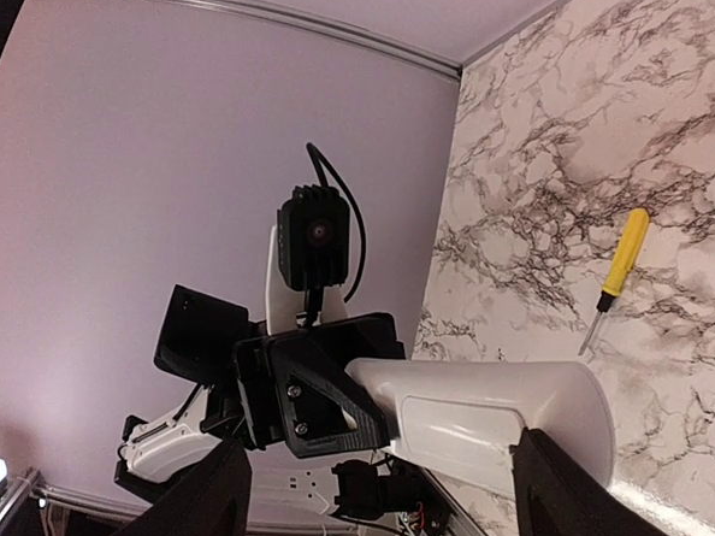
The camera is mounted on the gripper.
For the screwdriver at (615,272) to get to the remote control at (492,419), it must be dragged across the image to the left.
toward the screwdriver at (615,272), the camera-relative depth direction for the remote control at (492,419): farther
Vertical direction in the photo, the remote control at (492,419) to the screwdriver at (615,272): up.
